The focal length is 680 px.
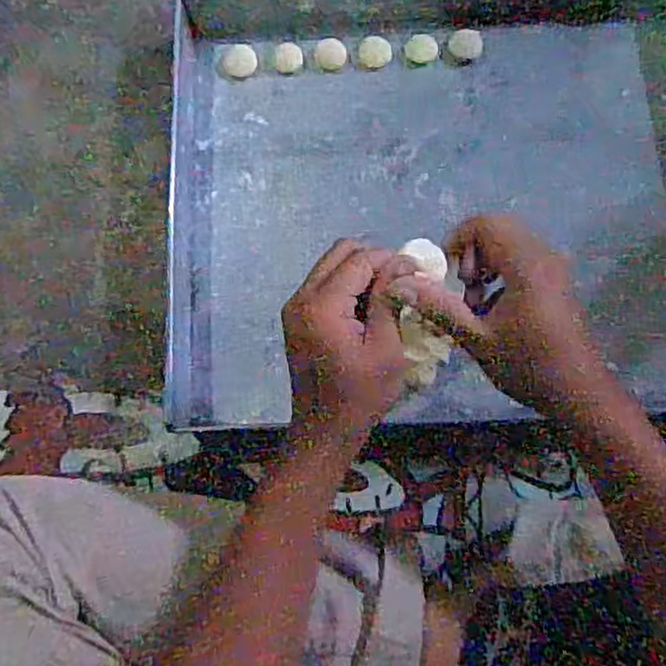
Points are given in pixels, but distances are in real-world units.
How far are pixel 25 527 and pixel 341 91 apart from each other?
0.463 m

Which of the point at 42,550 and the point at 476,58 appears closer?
the point at 42,550

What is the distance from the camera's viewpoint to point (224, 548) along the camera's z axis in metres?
0.467

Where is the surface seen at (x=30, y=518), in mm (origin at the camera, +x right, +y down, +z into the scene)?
(-186, 114, 453)

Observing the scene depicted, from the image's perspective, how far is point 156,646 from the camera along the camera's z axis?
0.437m

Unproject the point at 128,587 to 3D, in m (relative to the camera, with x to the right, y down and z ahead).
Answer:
(-0.125, 0.158, 0.449)

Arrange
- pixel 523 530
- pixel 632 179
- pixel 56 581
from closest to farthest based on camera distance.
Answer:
pixel 56 581
pixel 523 530
pixel 632 179

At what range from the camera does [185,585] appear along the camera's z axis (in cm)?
45.6

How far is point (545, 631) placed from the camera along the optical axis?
0.440 m

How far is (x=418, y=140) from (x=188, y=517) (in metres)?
0.395

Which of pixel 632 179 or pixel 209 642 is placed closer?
pixel 209 642

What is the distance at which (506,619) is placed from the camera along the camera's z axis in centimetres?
44.8

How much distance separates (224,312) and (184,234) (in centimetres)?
8.1

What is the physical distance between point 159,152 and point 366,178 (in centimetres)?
19.7

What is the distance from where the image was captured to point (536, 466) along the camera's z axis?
537 millimetres

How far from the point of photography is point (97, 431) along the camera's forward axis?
0.621m

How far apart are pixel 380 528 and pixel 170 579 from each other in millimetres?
138

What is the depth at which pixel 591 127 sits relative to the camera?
616 mm

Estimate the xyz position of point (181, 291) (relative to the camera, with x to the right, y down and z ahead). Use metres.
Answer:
(-0.133, -0.038, 0.625)

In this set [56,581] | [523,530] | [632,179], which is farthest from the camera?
[632,179]

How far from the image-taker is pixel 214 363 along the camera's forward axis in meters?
0.619

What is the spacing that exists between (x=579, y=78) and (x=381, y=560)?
47.5cm

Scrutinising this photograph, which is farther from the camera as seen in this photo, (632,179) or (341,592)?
(632,179)
